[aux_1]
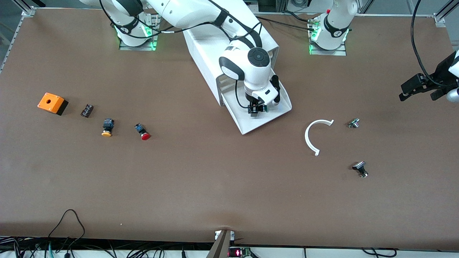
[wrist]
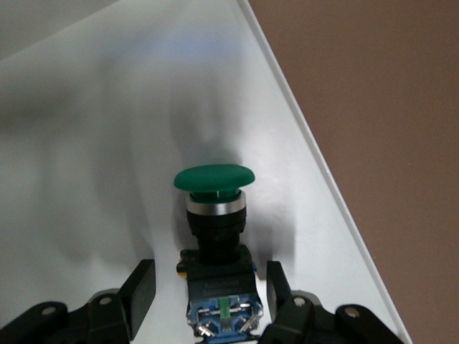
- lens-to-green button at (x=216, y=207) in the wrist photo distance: 127 millimetres
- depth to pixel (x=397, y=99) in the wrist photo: 229 millimetres
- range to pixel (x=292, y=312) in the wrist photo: 106 millimetres
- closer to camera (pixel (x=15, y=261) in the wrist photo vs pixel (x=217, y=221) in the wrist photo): Pixel (x=217, y=221) in the wrist photo
